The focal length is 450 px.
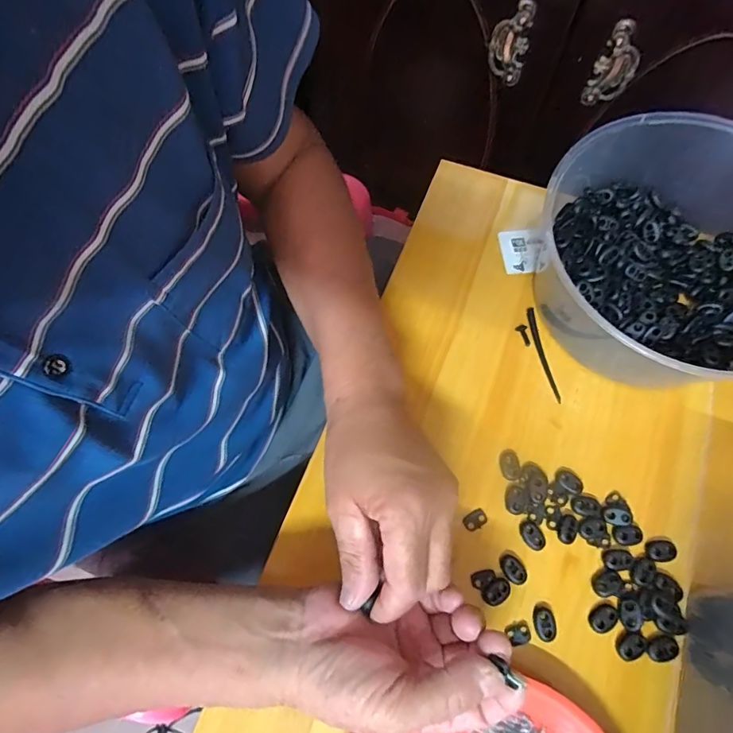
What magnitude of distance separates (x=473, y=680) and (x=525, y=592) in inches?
4.65

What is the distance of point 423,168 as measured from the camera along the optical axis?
2.326 feet

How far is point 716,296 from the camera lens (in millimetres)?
395

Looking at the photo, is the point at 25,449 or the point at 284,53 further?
the point at 284,53

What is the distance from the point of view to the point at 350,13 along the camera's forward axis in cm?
53.6

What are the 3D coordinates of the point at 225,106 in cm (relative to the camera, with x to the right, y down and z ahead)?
(-8.0, -14.7, 25.5)

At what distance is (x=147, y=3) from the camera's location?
190 millimetres

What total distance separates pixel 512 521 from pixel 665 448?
0.148 meters

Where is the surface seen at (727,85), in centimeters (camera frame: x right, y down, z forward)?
(36.5, -28.5, 45.6)

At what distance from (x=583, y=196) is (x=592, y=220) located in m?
0.025

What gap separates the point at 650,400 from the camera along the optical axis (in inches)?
15.03

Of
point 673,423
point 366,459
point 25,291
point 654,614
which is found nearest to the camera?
point 25,291

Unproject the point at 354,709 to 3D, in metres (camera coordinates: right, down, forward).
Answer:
(-0.006, 0.172, 0.226)

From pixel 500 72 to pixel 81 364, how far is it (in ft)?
1.801

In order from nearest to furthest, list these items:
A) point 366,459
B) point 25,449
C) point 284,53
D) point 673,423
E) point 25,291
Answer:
point 25,291 < point 25,449 < point 366,459 < point 284,53 < point 673,423

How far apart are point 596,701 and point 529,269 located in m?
0.346

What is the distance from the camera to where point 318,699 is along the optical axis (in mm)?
233

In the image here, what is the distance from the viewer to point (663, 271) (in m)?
0.411

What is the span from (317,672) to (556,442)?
9.79 inches

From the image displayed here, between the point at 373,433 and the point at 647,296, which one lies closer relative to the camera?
the point at 373,433

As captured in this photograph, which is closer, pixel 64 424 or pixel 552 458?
pixel 64 424

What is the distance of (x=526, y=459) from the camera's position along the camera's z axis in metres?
0.370

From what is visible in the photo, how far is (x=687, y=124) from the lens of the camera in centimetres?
37.4
